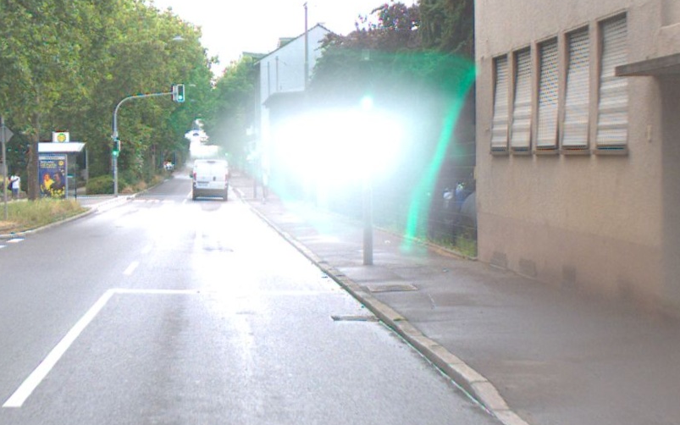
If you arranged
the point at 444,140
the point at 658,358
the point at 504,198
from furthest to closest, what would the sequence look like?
the point at 444,140 → the point at 504,198 → the point at 658,358

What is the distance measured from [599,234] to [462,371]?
5834 millimetres

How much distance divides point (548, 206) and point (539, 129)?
3.60ft

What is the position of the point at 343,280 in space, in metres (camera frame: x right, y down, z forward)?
(0.04, 0.95, 20.10)

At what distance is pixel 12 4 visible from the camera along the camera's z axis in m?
37.0

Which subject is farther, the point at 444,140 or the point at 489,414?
the point at 444,140

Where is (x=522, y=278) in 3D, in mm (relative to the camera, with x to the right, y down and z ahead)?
(2441, 840, 18726)

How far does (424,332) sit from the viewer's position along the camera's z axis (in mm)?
13335

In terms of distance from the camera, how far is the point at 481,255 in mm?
22905

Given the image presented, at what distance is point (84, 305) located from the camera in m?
16.1

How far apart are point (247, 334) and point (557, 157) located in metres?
5.97

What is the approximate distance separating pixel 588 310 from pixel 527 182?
5.22m

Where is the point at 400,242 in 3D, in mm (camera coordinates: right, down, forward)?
(1219, 590, 28308)

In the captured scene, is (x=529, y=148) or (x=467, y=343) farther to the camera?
(x=529, y=148)

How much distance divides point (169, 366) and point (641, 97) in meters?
6.07

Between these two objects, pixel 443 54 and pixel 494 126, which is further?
pixel 443 54

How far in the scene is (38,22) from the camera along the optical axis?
37.9 m

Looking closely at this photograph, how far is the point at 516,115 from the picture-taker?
20.2m

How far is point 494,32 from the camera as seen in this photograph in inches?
853

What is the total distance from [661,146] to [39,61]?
30.0m

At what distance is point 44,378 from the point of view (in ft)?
33.8

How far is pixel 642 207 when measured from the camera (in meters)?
14.5

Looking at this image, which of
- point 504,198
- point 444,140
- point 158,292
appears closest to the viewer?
point 158,292
